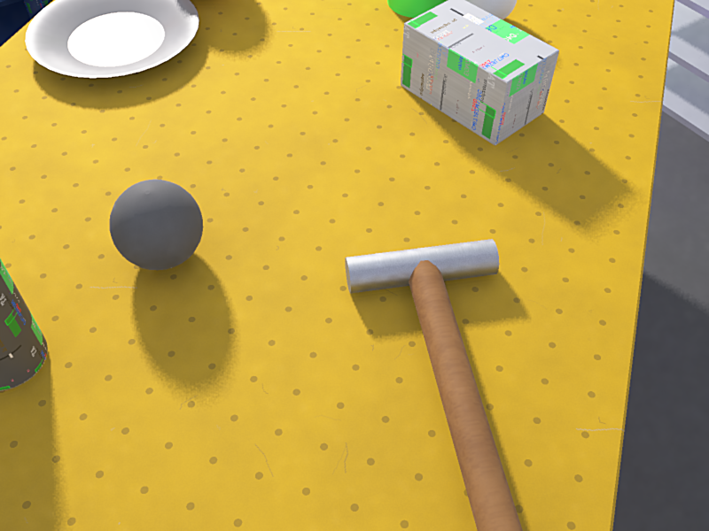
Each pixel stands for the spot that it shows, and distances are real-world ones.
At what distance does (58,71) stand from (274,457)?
44.3 centimetres

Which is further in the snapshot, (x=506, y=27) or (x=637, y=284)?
(x=506, y=27)

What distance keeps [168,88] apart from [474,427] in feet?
1.463

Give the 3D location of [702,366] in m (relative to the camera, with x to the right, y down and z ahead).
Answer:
(0.635, 0.185, 1.351)

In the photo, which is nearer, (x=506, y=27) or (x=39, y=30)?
(x=506, y=27)

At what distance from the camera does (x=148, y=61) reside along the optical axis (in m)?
0.711

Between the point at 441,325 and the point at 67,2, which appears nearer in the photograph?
the point at 441,325

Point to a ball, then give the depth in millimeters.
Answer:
(156, 225), 512 millimeters

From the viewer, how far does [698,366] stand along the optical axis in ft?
4.433

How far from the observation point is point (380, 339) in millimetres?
520

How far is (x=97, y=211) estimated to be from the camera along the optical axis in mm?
600

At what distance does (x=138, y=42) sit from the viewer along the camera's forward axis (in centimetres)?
74.8

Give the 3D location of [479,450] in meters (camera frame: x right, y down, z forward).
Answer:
(0.074, 0.110, 0.438)

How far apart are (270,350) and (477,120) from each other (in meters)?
0.286

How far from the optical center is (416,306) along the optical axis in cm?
51.9

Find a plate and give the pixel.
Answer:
(110, 34)

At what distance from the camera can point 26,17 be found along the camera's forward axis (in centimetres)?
206.0

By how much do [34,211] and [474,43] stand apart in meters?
0.393

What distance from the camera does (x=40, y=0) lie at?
1.969 meters
